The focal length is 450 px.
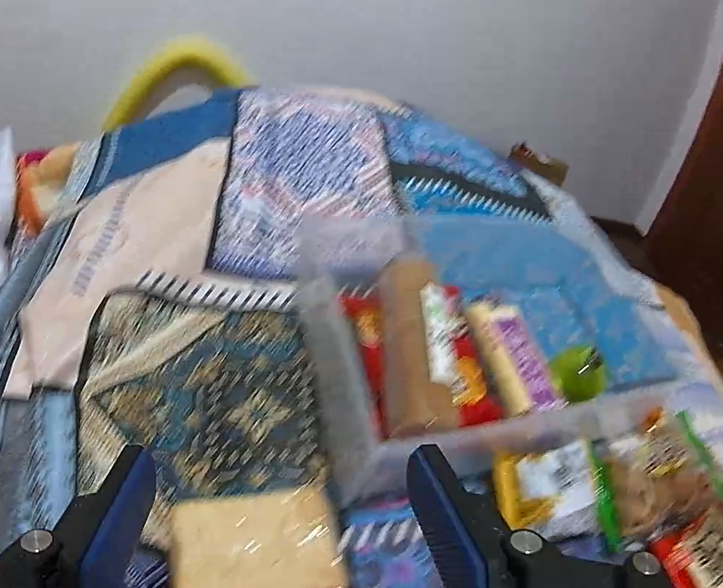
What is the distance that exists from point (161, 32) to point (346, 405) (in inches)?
48.34

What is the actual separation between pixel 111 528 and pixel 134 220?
33.9 centimetres

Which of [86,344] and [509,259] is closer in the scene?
[86,344]

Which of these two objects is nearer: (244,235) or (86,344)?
(86,344)

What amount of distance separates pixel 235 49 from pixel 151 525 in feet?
4.099

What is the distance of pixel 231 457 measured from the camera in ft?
0.765

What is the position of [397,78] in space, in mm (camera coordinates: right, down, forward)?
(133, -675, 1294)

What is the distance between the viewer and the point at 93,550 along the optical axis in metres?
0.062

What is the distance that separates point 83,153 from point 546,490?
2.160ft

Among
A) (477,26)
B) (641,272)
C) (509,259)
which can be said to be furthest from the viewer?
(641,272)

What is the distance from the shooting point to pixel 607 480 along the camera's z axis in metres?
0.224

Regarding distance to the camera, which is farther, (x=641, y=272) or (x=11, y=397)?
(x=641, y=272)

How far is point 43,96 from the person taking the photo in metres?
0.976

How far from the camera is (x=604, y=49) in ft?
4.385

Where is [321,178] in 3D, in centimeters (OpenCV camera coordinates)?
(-3.7, -11.5, 43.2)

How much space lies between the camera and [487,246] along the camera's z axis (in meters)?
0.413

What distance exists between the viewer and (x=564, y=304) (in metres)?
0.384

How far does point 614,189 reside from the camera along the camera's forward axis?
6.090ft

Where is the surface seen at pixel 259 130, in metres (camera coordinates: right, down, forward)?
(-0.105, -0.179, 0.453)

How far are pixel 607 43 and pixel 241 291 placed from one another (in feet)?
5.698

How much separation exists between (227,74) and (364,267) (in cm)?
104.4

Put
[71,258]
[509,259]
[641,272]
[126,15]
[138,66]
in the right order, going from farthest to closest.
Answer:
[641,272] > [138,66] > [126,15] > [509,259] > [71,258]

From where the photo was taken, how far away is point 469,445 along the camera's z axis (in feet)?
0.640
